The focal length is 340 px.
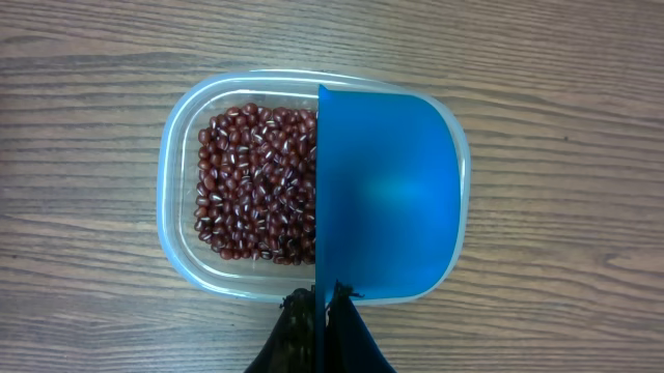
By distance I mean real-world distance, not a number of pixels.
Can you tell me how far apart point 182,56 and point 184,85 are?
20mm

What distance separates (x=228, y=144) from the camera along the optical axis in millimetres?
191

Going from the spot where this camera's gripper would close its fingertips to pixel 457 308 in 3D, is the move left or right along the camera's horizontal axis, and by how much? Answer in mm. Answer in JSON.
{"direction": "right", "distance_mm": 100}

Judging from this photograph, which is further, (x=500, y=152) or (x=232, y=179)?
(x=500, y=152)

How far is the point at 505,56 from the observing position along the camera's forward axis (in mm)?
254

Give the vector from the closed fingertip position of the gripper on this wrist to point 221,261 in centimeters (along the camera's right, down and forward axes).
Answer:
(-6.1, 0.9, 9.5)

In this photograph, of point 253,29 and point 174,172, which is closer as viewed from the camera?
point 174,172

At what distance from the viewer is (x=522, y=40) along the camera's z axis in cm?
25.4

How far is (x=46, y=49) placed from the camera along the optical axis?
0.221 meters

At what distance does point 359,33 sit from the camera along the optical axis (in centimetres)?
24.2

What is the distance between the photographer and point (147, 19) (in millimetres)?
226

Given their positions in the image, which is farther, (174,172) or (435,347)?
(435,347)

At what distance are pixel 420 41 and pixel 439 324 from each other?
0.216 metres

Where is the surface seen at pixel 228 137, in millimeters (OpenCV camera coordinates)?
(-57, -27, 191)

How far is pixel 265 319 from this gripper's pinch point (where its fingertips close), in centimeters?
17.2

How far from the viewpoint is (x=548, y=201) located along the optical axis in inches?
10.42

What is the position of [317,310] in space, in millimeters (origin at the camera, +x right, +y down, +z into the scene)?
(-3, 29, 78)

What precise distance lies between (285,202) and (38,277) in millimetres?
187

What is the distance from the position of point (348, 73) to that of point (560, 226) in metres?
0.208

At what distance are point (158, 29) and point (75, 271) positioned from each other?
177 mm

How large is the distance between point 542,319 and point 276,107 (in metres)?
0.266

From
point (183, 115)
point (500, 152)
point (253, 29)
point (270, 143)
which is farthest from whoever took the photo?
point (500, 152)

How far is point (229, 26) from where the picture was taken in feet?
0.761

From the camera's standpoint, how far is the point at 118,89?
0.227m

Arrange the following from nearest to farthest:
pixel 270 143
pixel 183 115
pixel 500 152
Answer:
pixel 183 115, pixel 270 143, pixel 500 152

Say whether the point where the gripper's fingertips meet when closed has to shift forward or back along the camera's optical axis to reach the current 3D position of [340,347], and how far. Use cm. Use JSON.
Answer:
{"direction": "back", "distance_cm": 3.2}

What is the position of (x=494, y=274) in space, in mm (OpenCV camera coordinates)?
(130, 71, 264)
